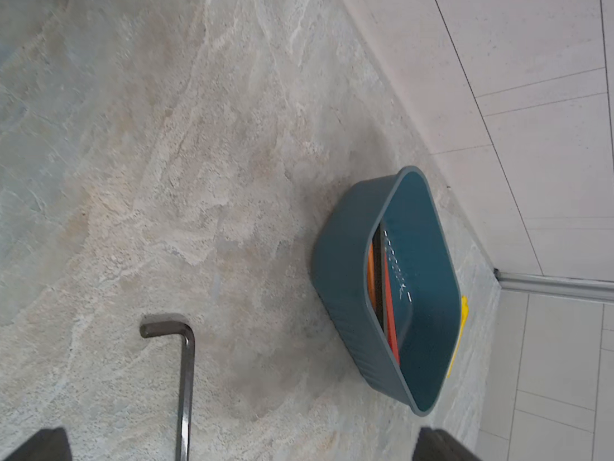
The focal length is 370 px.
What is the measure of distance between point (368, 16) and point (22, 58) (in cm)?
37.1

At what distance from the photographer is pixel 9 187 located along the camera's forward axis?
6.67 inches

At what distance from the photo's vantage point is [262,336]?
320mm

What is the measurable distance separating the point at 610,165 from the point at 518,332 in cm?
43.0

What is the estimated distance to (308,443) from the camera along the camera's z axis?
37.5 centimetres

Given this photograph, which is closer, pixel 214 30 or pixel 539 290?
pixel 214 30

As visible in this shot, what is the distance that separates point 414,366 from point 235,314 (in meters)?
0.28

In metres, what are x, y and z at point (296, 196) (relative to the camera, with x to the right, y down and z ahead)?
(-0.013, -0.028, 0.351)

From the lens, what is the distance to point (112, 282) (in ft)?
0.70

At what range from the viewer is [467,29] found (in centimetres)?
43.5

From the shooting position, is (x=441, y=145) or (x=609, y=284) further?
(x=609, y=284)

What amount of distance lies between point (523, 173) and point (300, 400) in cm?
47.1

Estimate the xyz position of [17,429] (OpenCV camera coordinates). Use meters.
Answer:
(-0.152, 0.098, 0.174)

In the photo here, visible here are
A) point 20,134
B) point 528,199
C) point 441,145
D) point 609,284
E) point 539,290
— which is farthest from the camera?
point 539,290

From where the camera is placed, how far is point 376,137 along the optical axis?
0.47m

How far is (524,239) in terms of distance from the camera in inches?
30.72

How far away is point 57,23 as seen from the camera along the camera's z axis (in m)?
0.19

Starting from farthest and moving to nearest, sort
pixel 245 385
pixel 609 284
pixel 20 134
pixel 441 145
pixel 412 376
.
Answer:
pixel 609 284, pixel 441 145, pixel 412 376, pixel 245 385, pixel 20 134

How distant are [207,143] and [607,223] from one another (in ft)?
2.21

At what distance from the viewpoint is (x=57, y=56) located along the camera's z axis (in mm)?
186

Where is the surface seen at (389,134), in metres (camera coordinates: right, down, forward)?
(0.098, -0.111, 0.490)

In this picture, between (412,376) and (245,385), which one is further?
(412,376)

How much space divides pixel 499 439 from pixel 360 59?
0.77 metres
